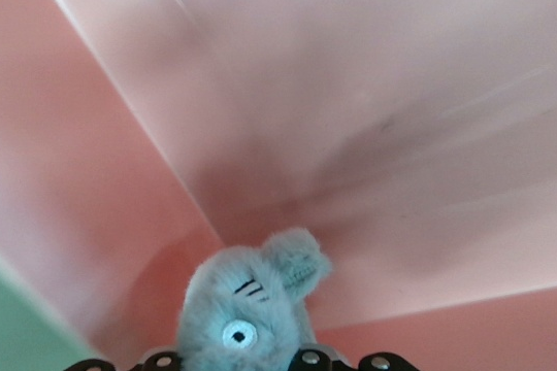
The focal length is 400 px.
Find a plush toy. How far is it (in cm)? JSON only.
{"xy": [243, 323], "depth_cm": 12.5}
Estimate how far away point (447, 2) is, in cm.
15.7
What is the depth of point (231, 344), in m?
0.119
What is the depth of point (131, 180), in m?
0.195
